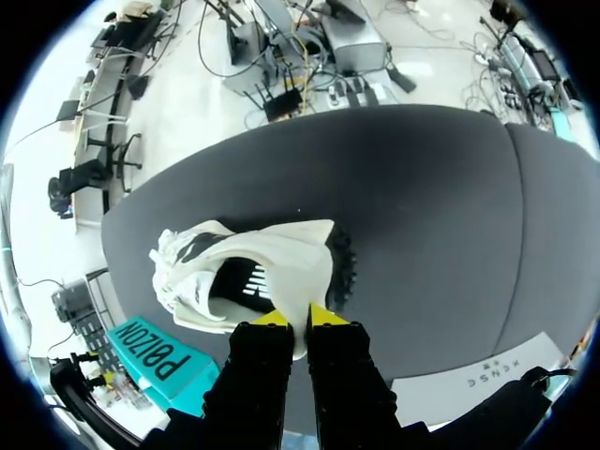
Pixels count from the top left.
[request] Less than 26 cm between the lens and the spot at pixel (414,183)? (Y/N)
[reply] Y
[request] Identify the one closer to the camera: the spot at pixel (428,373) or the spot at pixel (402,93).
[reply] the spot at pixel (428,373)
[request] How far is the spot at pixel (146,169) from where the picture was taken? Use cm. No need to be exact.
[reply] 144 cm
